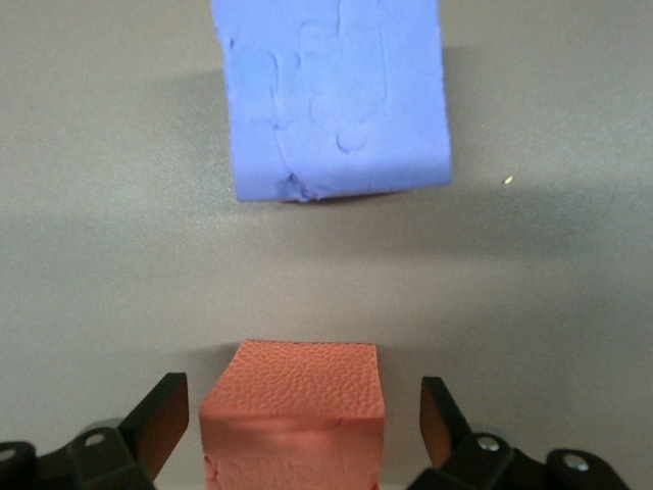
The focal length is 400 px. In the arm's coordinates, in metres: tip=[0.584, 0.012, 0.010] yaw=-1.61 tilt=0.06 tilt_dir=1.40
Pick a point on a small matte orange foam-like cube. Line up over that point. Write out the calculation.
Small matte orange foam-like cube: at (294, 413)
Where the gripper would land: (304, 398)
Offset right in the picture ≈ 0.002 m
Offset up in the picture ≈ 0.015 m, after correcting for the viewing angle (in raw pixels, the point is below the landing spot)
Picture right, in the arm's axes = (cos(yaw), sin(yaw)) = (cos(-1.61), sin(-1.61)) = (-0.039, -0.999)
Picture up, in the arm's axes = (-sin(yaw), cos(yaw)) = (0.999, -0.039)
Move = offset right · picture right + offset up · picture up = 0.002 · (-0.039, -0.999) + 0.015 · (0.999, -0.039) = (0.015, -0.003) m
Goal = tip + move = (0.584, 0.012) + (0.015, -0.003) = (0.599, 0.009) m
Distance to move = √(0.015² + (-0.003)²) = 0.015 m
Already lined up (within 0.02 m)? 0.015 < 0.02, so yes
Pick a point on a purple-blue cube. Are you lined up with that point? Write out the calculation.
Purple-blue cube: at (337, 97)
Where the gripper would land: (304, 398)
Offset right in the picture ≈ 0.018 m
Offset up in the picture ≈ 0.108 m
Picture right, in the arm's axes = (cos(yaw), sin(yaw)) = (cos(-1.61), sin(-1.61)) = (-0.039, -0.999)
Picture up, in the arm's axes = (-sin(yaw), cos(yaw)) = (0.999, -0.039)
Move = offset right · picture right + offset up · picture up = 0.018 · (-0.039, -0.999) + 0.108 · (0.999, -0.039) = (0.107, -0.022) m
Goal = tip + move = (0.584, 0.012) + (0.107, -0.022) = (0.691, -0.010) m
Distance to move = √(0.107² + (-0.022)²) = 0.109 m
Lined up (within 0.02 m)? 0.109 ≥ 0.02, so no
